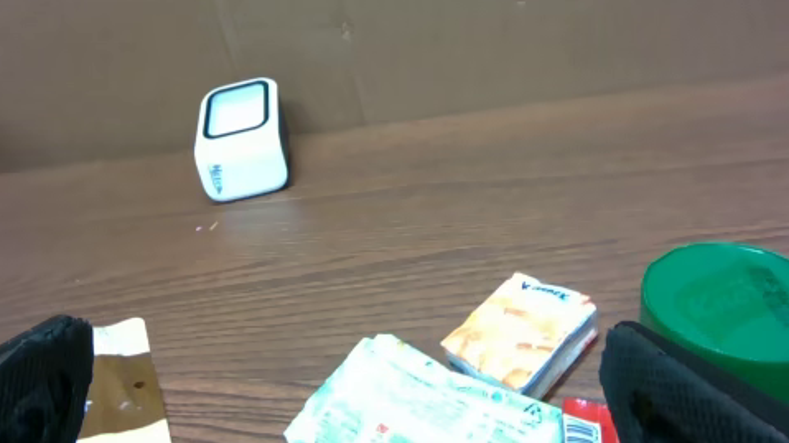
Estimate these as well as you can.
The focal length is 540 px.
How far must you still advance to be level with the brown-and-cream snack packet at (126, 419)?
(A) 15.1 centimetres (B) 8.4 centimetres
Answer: A
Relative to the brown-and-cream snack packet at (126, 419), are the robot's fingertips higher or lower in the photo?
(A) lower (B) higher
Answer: B
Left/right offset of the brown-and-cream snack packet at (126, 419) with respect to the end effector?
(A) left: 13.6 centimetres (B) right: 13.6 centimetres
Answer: A
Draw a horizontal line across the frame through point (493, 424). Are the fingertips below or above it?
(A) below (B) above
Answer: B
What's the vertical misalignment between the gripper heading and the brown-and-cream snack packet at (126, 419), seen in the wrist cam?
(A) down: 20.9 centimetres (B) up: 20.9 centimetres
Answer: A
